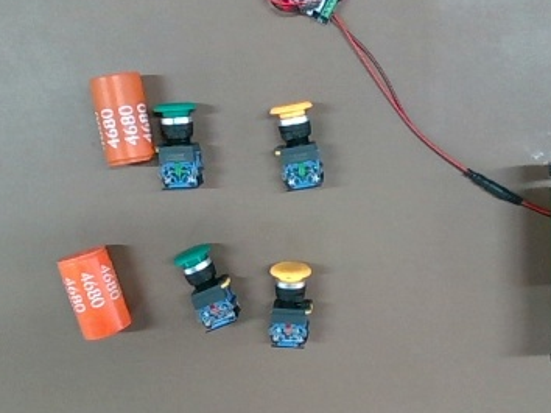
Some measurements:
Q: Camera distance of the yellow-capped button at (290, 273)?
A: 568 mm
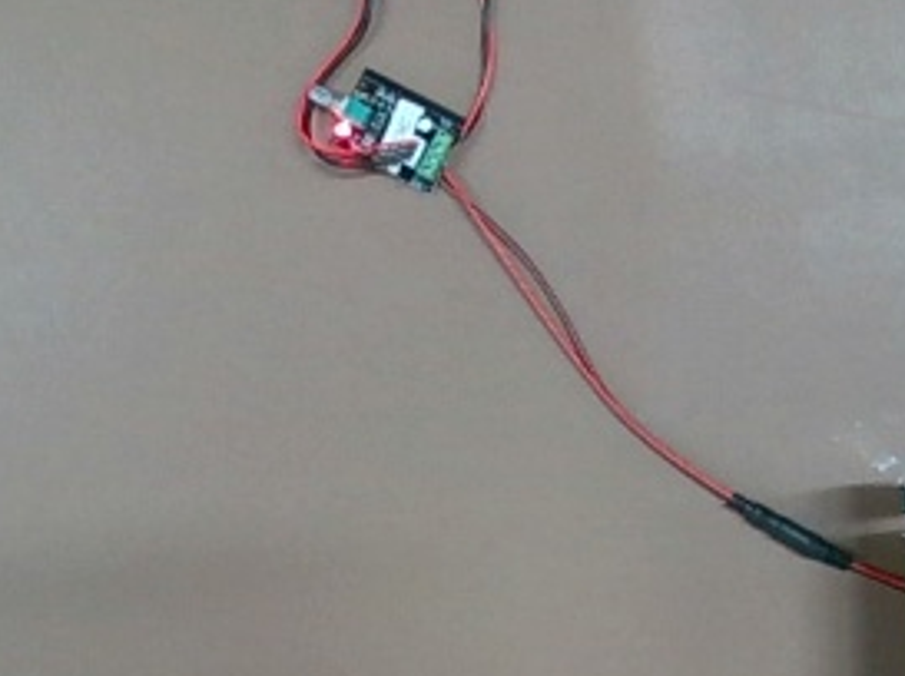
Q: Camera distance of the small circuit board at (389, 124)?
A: 549 mm
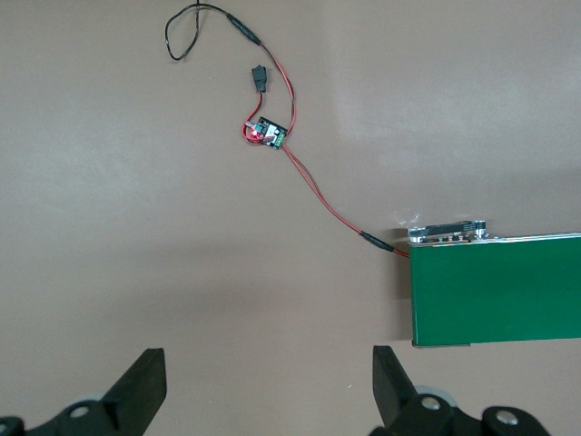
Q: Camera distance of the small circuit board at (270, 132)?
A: 555 mm
